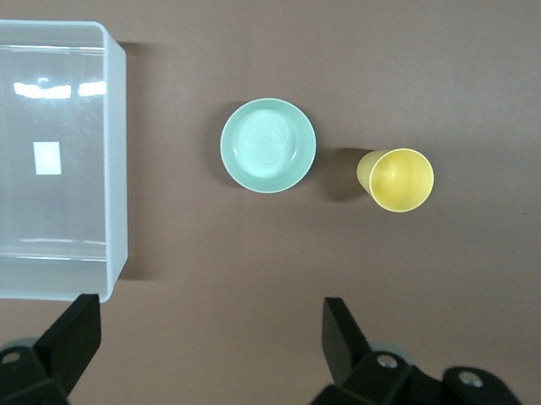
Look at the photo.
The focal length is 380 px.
The estimated width of the cup at x=396, y=176 is 8.9 cm.
The cup at x=396, y=176 has a depth from the camera of 50.8 cm.
The distance from the camera to the mint-green bowl is 51.7 cm.
